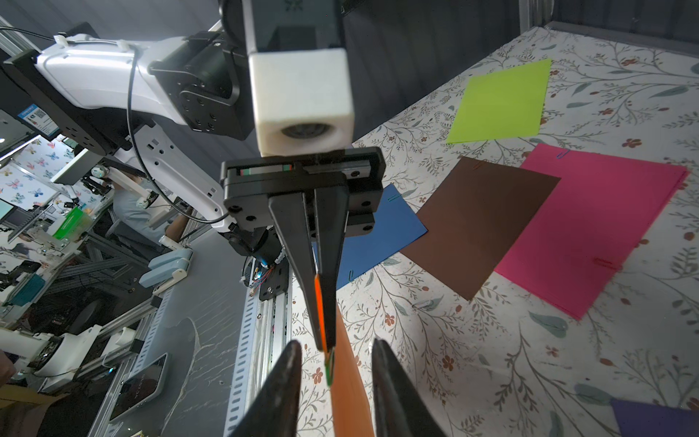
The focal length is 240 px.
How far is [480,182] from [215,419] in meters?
0.574

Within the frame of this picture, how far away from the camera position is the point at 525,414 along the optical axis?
23.2 cm

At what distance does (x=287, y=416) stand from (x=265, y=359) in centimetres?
41.7

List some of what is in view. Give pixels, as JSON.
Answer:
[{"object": "paperclip", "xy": [328, 369]}]

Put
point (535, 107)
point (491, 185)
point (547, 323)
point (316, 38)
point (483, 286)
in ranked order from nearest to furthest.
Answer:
point (316, 38)
point (547, 323)
point (483, 286)
point (491, 185)
point (535, 107)

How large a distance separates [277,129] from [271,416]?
7.5 centimetres

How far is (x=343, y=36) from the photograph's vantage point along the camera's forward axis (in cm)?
7.9

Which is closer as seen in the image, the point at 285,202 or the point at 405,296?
the point at 285,202

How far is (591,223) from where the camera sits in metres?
0.292

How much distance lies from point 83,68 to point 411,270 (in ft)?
1.513

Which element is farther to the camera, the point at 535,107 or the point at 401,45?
the point at 401,45

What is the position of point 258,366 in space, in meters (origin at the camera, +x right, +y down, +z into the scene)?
(-0.139, 0.246, 0.426)

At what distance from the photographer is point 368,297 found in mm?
393

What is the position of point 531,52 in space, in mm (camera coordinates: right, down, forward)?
(415, -324, 524)

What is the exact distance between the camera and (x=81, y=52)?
0.838ft

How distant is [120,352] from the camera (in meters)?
0.668

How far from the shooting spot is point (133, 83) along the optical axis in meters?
0.258

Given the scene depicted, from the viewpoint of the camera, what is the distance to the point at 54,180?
740 millimetres
